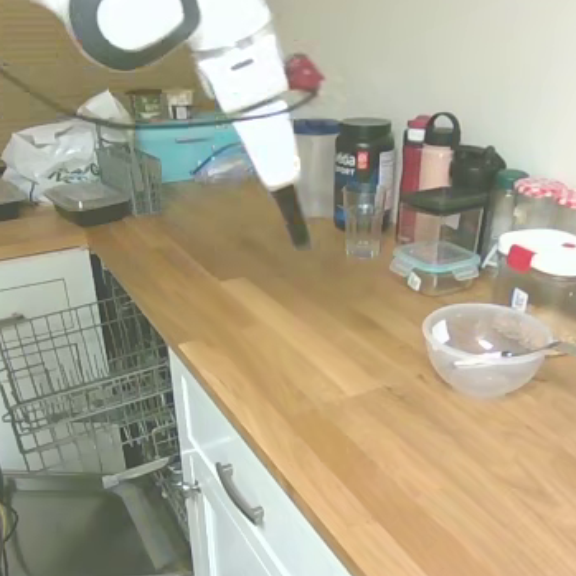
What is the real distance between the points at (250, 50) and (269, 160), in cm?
10.1
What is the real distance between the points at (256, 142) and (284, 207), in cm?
10.1
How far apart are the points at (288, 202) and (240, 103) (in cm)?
12.8
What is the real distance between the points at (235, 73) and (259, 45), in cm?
4.1
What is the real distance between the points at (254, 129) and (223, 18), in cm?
9.9
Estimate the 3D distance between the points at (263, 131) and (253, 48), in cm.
7.9
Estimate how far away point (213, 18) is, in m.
0.573
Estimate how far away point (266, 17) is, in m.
0.596
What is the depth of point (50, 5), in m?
0.619
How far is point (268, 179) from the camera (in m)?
0.613
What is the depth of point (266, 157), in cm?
60.1
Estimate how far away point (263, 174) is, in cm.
60.9
